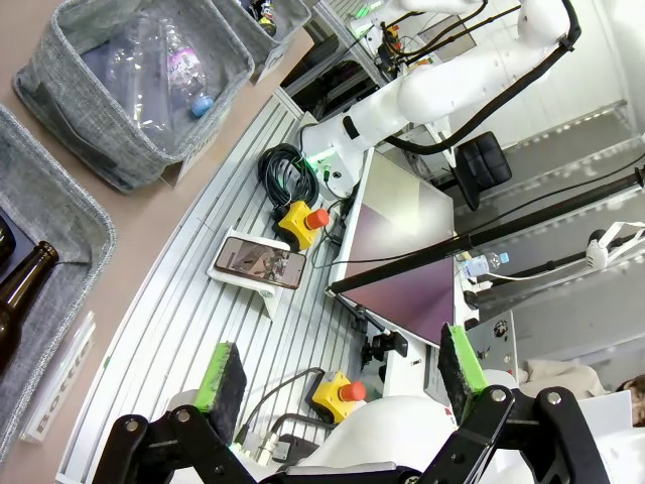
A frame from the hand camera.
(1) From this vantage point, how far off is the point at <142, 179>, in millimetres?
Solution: about 358 millimetres
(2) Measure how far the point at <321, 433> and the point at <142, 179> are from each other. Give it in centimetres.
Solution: about 54.7 centimetres
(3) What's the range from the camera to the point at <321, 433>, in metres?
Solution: about 0.640 metres
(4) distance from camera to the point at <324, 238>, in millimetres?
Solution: about 879 millimetres
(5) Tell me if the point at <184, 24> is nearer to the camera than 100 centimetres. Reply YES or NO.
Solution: YES
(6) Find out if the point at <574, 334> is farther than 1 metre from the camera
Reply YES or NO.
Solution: YES
